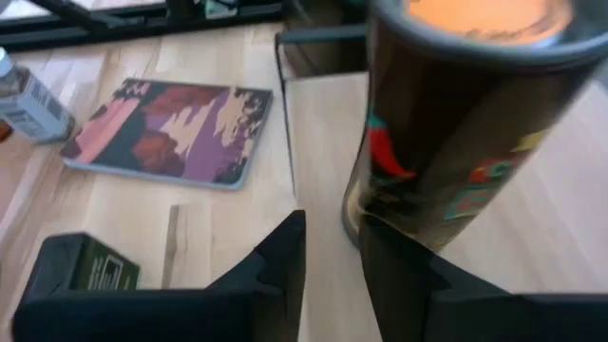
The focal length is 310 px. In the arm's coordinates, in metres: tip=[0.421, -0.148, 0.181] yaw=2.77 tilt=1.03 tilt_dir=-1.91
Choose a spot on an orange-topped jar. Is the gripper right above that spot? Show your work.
Orange-topped jar: pixel (456, 113)
Where the gripper would land: (333, 261)
Offset right in the picture ≈ 0.021 m
Offset up in the picture ≈ -0.007 m, after correcting for the viewing angle (in raw pixels, the point is above the landing spot)
Picture right, in the arm's axes = (cos(yaw), sin(yaw)) = (cos(2.77), sin(2.77)) = (-0.932, 0.363)
Picture up, in the arm's axes = (-sin(yaw), cos(yaw)) = (-0.363, -0.932)
Move = offset right × picture right + offset up × picture up = 0.021 × (-0.932, 0.363) + (-0.007) × (-0.363, -0.932) = (-0.017, 0.014) m
New position = tip + move = (0.421, -0.148) + (-0.017, 0.014) = (0.404, -0.134) m
Length of the move = √((-0.017)² + 0.014²) = 0.022 m
Lined up (within 0.02 m)? 0.022 ≥ 0.02, so no
